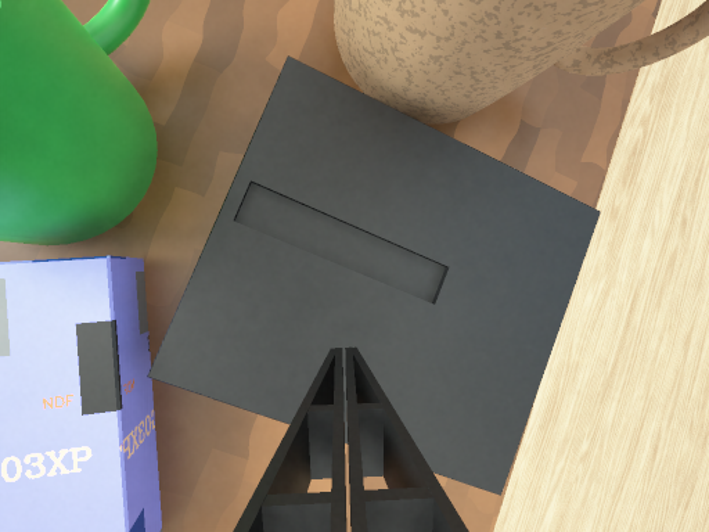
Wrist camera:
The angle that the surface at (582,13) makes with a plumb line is 1 deg.
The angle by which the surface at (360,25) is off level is 86 deg.
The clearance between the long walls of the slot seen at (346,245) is 1.6 cm.
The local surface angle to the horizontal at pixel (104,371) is 0 deg.
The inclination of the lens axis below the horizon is 80 deg.
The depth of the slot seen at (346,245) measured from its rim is 0.3 cm.
